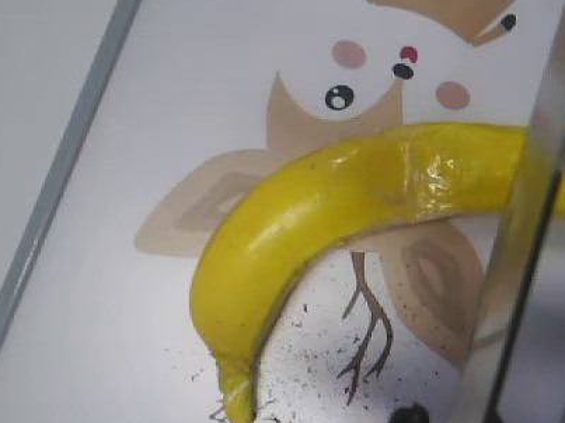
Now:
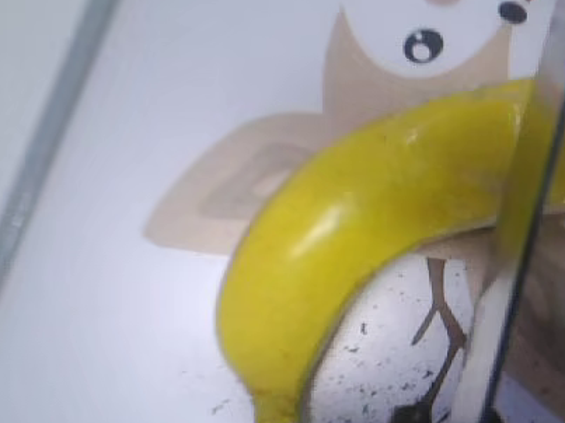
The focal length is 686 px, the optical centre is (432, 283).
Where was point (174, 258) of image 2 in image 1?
[157, 262]
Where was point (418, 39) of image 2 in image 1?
[335, 93]
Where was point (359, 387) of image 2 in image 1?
[304, 353]
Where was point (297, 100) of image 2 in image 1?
[247, 140]
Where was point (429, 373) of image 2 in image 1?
[357, 339]
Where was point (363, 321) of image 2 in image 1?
[304, 302]
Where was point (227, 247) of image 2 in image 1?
[197, 252]
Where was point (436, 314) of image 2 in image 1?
[360, 294]
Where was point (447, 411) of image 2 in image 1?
[373, 366]
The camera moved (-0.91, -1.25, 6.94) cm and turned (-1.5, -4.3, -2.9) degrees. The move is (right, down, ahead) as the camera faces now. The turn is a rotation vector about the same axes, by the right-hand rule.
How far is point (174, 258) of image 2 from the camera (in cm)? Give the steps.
In image 1: (157, 262)
Lens distortion: small
Without the rotation = (157, 262) rotated by (1.5, 4.3, 2.9) degrees = (217, 233)
Disparity in x = 217 - 174 = 43 px
Pixels from centre = 217 - 432 = -215 px
Depth = (focal length * move right - pixels from centre * move ahead) / disparity = (686 * (-0.91) - (-215) * 6.94) / 43 = (-624.26 - (-1492.1)) / 43 = 867.84 / 43 = 20.2 cm
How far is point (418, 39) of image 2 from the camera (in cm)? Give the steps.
In image 1: (335, 93)
Lens distortion: small
Without the rotation = (335, 93) rotated by (1.5, 4.3, 2.9) degrees = (397, 72)
Disparity in y = 72 - 39 = 33 px
Pixels from centre = 72 - 283 = -211 px
Depth = (focal length * move down - pixels from centre * move ahead) / disparity = (686 * (-1.25) - (-211) * 6.94) / 33 = (-857.5 - (-1464.34)) / 33 = 606.84 / 33 = 18.4 cm
